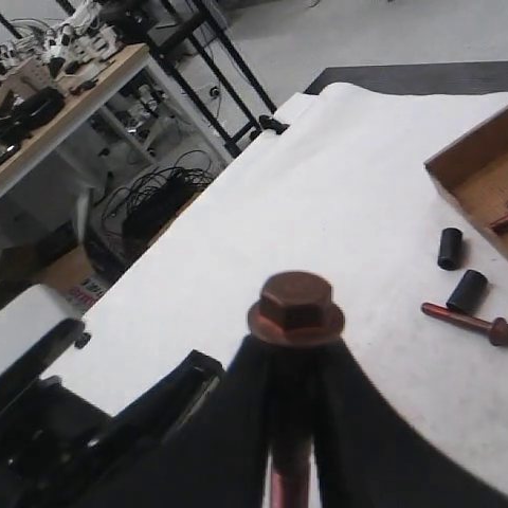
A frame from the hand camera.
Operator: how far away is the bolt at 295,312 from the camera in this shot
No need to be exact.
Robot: 4 in, roughly.
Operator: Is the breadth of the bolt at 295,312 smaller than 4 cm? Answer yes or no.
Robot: Yes
